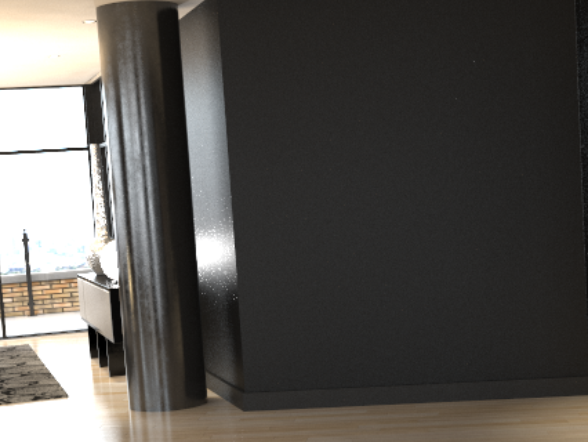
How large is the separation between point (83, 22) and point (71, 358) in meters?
3.67

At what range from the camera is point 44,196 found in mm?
13564

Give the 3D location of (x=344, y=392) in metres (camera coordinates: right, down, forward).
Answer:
(0.33, 1.13, 7.94)

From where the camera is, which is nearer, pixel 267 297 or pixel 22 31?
pixel 267 297

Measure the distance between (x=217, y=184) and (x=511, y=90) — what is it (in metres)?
2.05

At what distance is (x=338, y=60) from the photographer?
790 cm

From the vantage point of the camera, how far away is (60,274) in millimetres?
13613

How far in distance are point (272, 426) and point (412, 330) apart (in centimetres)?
115

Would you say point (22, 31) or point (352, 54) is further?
point (22, 31)

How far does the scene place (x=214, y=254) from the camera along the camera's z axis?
28.2 feet

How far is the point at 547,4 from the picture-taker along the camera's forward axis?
7759 millimetres

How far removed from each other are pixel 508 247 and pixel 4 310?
7.29m

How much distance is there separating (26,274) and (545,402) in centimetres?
746

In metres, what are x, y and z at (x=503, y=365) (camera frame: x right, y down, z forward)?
(1.36, 0.94, 7.85)

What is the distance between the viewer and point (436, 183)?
7.86m

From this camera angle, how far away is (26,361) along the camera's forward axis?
37.0 feet

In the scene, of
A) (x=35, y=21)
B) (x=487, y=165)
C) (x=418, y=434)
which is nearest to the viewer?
(x=418, y=434)

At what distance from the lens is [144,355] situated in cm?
823

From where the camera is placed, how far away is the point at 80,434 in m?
7.59

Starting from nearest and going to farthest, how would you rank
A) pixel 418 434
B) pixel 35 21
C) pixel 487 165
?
pixel 418 434 → pixel 487 165 → pixel 35 21

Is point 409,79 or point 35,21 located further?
point 35,21

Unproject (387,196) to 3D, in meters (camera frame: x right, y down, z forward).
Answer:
(0.60, -0.15, 7.89)

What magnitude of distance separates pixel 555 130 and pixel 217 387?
2987 mm
